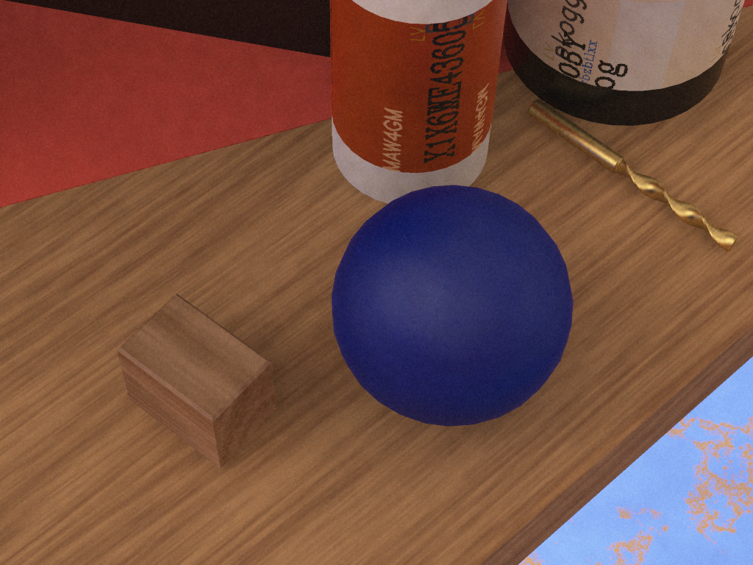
The estimated depth of the ball at [451, 305] from the camera is 319 mm.
Of the surface at [371, 187] and the surface at [353, 325], the shallower in depth is the surface at [353, 325].
The block at [198, 379] lies at roughly 339 mm from the camera.
